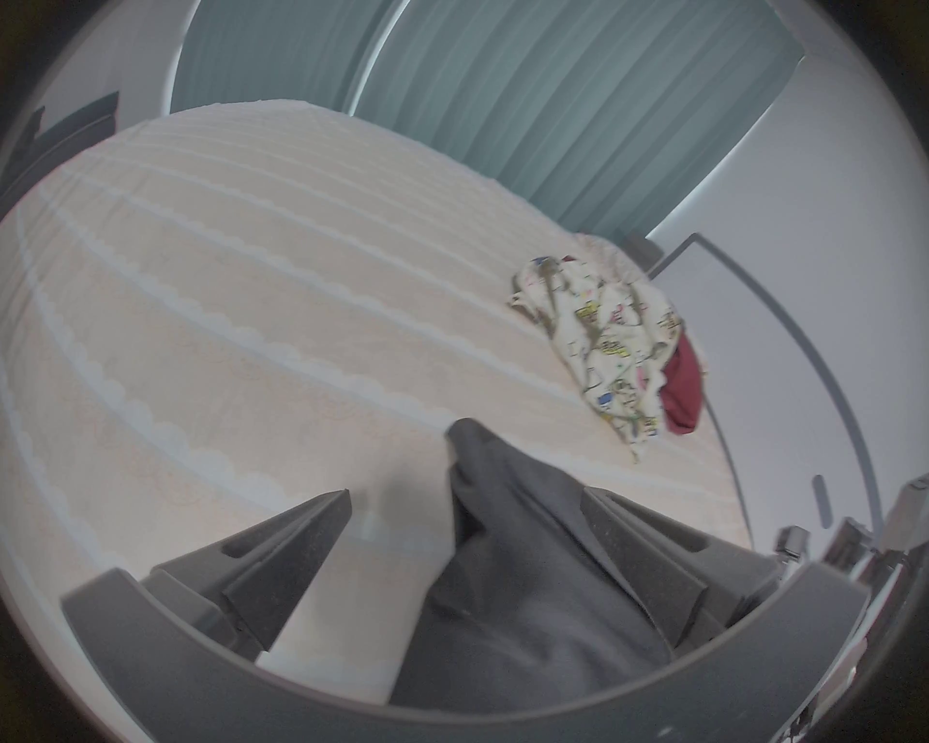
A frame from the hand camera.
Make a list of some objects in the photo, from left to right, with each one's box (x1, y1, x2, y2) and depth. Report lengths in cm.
- white patterned cloth: [511, 256, 681, 461], 29.0 cm
- red cloth: [659, 333, 703, 434], 38.1 cm

